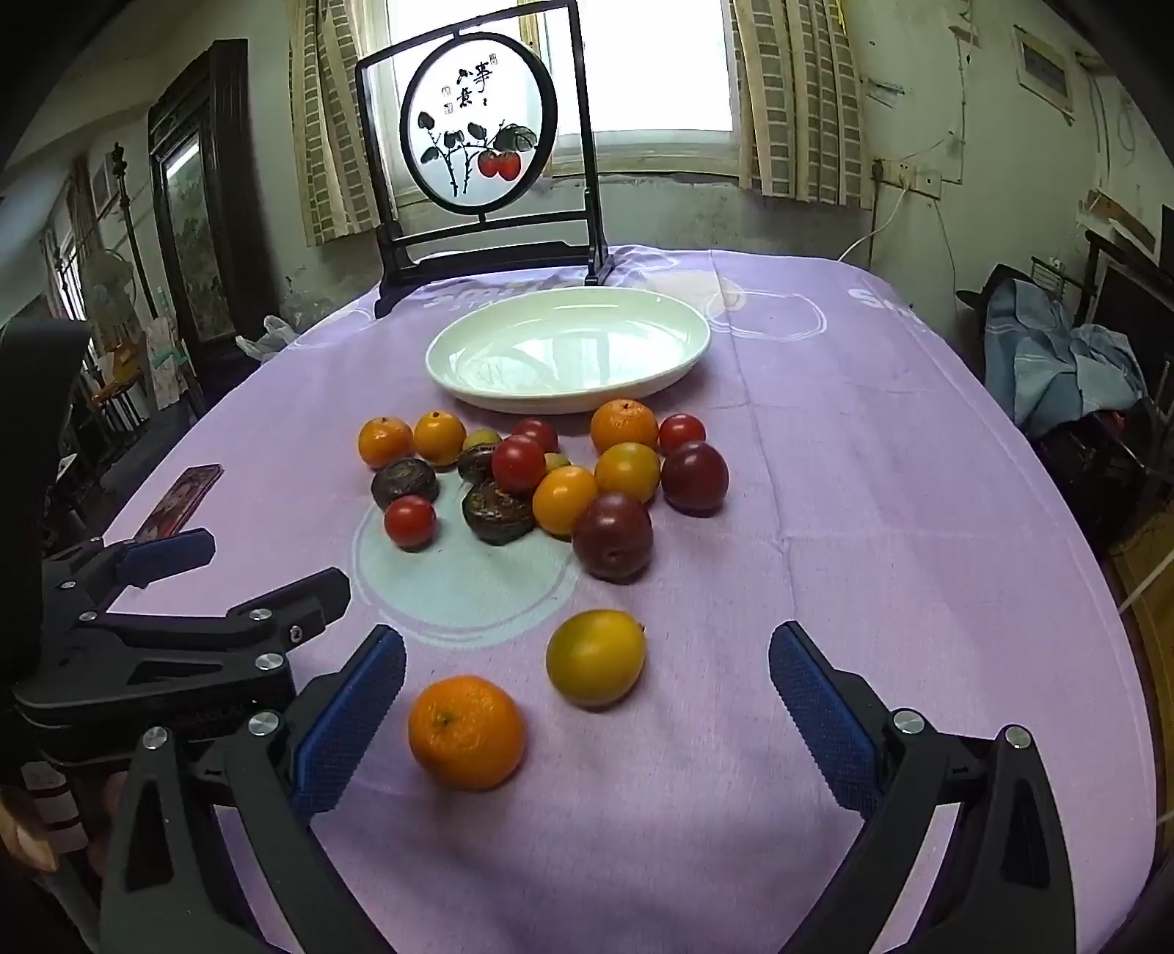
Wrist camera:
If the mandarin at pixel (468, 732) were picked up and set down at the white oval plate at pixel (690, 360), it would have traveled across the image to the right.
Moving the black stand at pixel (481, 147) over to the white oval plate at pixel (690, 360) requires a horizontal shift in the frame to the right.
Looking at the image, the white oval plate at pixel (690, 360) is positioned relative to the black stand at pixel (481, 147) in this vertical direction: down.
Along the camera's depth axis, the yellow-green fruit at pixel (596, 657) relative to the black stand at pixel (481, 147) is closer.
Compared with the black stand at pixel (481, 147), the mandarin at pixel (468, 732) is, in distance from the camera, closer.
